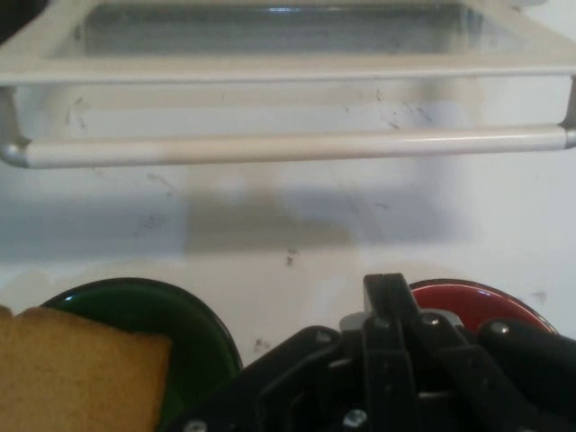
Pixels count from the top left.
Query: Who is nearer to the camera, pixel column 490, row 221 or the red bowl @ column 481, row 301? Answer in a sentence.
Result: Between pixel column 490, row 221 and the red bowl @ column 481, row 301, the lens is nearest to the red bowl @ column 481, row 301.
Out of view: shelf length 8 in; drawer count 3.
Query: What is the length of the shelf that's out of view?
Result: The shelf is 8 in long.
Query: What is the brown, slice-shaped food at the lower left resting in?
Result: It is resting in a green dish.
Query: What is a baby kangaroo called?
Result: A joey
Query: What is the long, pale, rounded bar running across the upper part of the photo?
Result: It is a handle, fixed to a frame with a window.
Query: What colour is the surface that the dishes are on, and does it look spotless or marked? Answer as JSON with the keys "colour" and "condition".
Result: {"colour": "white", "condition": "marked"}
